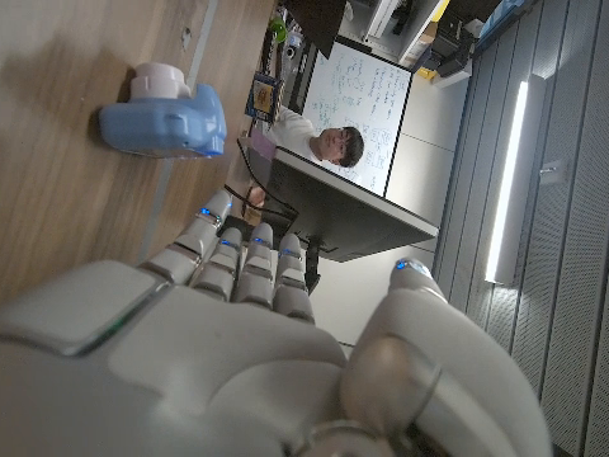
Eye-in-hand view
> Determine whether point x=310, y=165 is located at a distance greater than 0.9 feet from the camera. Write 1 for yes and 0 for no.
1
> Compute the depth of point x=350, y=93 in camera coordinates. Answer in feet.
7.3
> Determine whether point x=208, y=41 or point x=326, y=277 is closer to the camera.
point x=208, y=41
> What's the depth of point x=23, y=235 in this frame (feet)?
0.4
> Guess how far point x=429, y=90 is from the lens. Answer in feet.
8.4
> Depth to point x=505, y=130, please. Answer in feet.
6.8
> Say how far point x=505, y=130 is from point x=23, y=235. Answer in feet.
8.6
